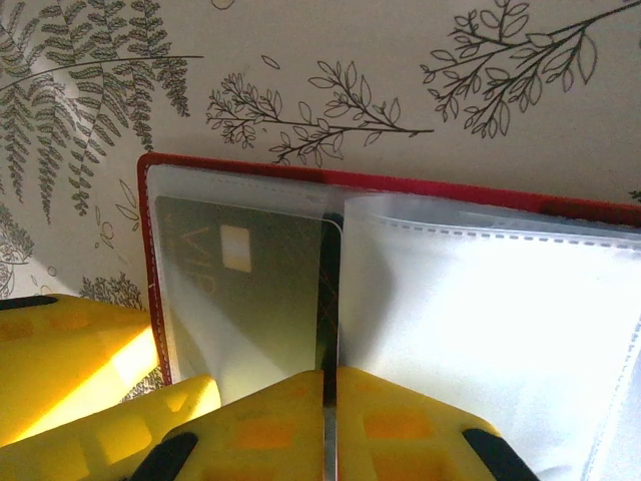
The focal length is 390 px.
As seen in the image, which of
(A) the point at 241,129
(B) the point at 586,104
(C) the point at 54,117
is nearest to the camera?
(B) the point at 586,104

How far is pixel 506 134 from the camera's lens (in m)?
0.075

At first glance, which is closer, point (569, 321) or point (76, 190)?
point (569, 321)

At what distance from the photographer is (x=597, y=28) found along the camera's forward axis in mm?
65

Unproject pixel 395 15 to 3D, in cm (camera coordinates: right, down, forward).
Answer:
(1.5, -4.6, 7.9)

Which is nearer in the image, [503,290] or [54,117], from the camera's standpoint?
[503,290]

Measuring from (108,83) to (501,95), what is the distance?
0.366 feet

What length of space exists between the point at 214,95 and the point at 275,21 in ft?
0.082

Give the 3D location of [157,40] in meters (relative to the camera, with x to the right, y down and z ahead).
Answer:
(-0.046, -0.055, 0.107)

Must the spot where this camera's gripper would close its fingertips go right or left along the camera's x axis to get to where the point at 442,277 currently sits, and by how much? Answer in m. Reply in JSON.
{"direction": "right", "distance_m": 0.023}

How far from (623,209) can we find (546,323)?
0.024m

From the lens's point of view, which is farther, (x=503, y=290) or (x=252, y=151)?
(x=252, y=151)

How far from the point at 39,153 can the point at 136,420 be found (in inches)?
4.38

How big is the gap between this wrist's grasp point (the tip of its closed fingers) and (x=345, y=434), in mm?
31

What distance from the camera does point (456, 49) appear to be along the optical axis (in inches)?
2.97

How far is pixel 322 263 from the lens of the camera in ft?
0.286

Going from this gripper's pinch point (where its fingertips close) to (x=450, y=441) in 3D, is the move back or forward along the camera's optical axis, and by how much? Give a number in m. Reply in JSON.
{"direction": "back", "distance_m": 0.033}

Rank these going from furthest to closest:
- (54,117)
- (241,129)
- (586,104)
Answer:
(54,117) > (241,129) > (586,104)

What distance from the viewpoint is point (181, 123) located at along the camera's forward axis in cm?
11.0

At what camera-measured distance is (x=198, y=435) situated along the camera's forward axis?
0.209 feet

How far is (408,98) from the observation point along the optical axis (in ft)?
0.268

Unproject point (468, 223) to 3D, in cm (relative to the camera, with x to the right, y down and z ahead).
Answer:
(2.8, -0.3, 7.5)

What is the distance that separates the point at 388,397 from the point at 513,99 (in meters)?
0.061

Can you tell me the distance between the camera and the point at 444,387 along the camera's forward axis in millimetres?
85

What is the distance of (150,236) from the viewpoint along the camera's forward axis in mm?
124

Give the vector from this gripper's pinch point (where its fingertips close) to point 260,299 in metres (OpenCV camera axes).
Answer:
(-0.017, -0.021, 0.004)

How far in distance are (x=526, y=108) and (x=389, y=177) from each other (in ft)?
0.097
